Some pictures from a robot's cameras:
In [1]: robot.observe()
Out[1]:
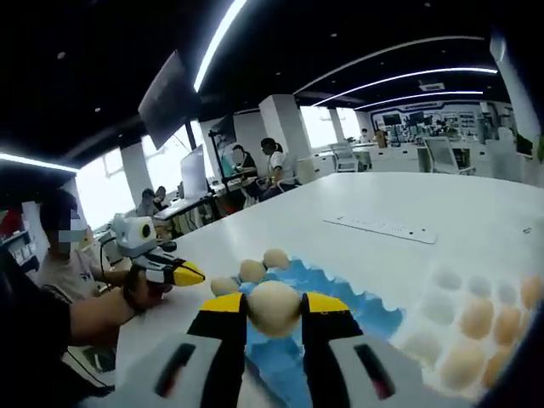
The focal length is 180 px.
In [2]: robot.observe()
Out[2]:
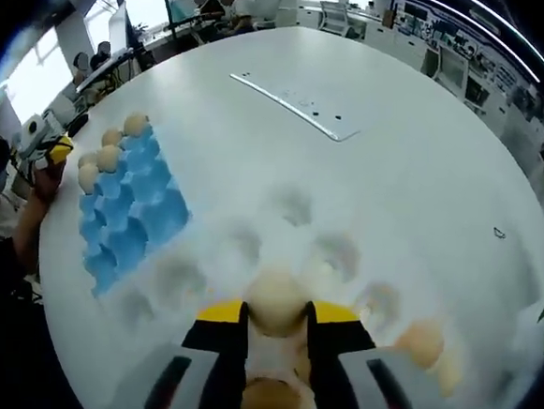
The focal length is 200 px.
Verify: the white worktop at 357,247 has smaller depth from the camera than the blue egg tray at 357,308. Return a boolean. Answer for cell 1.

false

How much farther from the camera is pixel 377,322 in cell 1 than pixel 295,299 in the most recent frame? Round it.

3 cm

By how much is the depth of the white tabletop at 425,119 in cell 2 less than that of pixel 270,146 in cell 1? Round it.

206 cm

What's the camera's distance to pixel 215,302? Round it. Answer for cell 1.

9 cm

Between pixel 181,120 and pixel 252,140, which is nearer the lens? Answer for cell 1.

pixel 181,120

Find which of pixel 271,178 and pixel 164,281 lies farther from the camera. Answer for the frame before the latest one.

pixel 271,178

